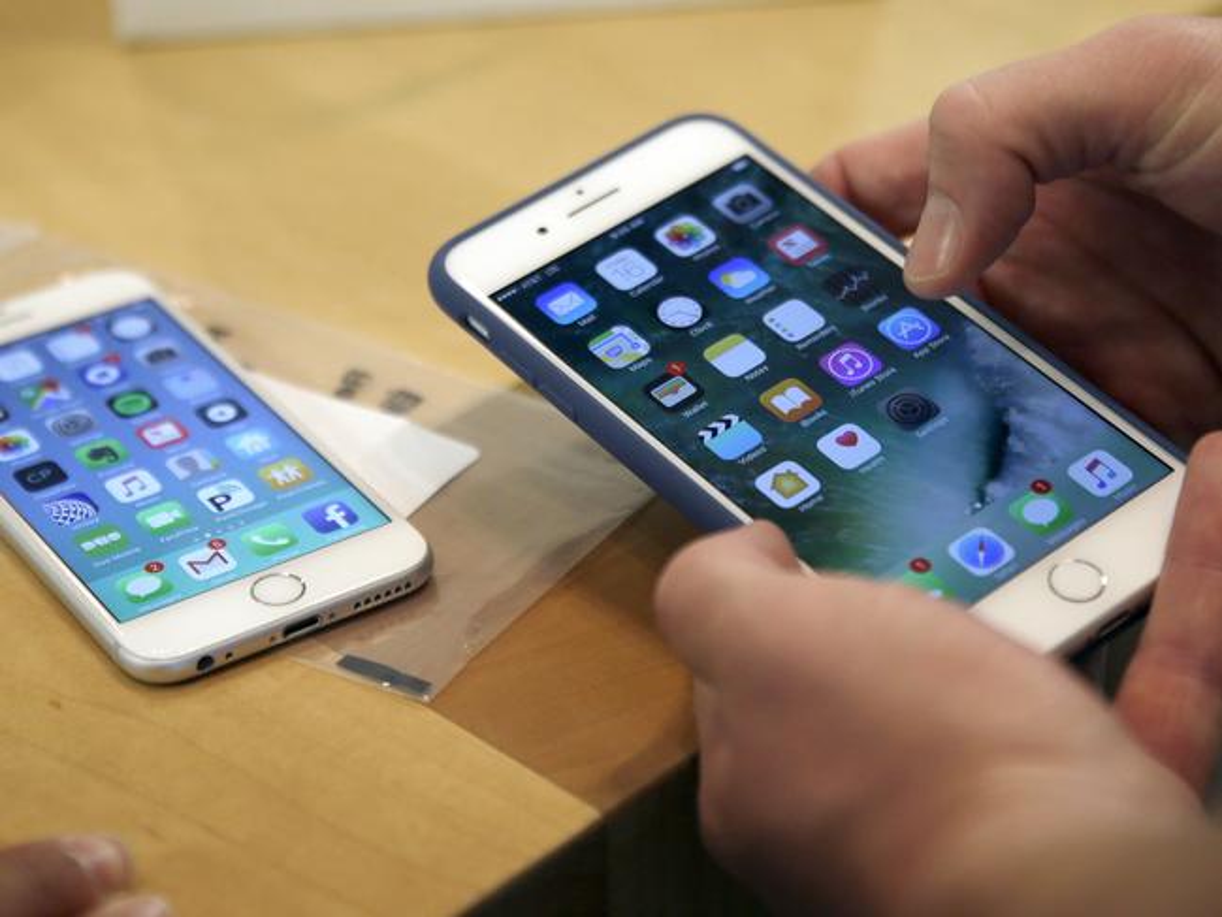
> depth from camera for the blue phone case located at 599,415
Measure in centimeters.
52.3
> What's the distance from my viewpoint to the white iphone located at 816,383, in centimeters?
53.3
> what is distance of pixel 1221,230 to the camera
Measure in centimeters.
56.1
